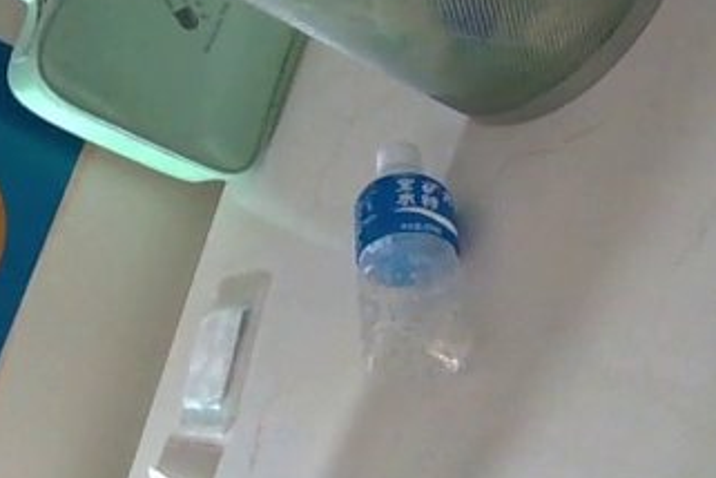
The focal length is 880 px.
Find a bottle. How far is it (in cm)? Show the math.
Pixel: (409, 240)
Edges: (358, 262), (458, 254)
Size in pixels = √((458 − 358)² + (262 − 254)²) = 100 px
True size ≈ 6.1 cm
Depth = focal length × true size ÷ size in pixels = 880 × 6.1 ÷ 100 = 53.7 cm
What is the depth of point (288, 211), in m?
0.751
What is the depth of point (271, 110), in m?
0.832
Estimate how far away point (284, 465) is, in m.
0.608
